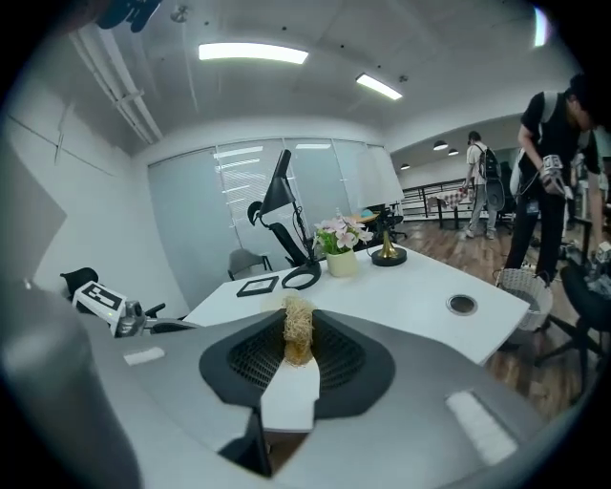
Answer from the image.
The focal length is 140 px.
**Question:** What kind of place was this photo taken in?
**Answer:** It was taken in an indoor office or workshop space with a wood-look floor and frosted glass panels.

**Question:** Measure how far the flower pot at (343, 261) and point (275, 212) are from each other.
**Answer:** About 191 cm.

**Question:** Answer this for the image: point (199, 293) closer to the camera than point (341, 201)? Write 1 for yes and 0 for no.
**Answer:** 1

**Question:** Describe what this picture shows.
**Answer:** A gripper holds a tan, fibrous bundle in front of a white desk with a black lamp and a pot of pink and white flowers, while people stand in the room to the right.

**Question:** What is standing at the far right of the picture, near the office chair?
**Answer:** A person in dark clothes

**Question:** How far does the camera sit from the flower pot at (343, 261)?
**Answer:** About 47 cm.

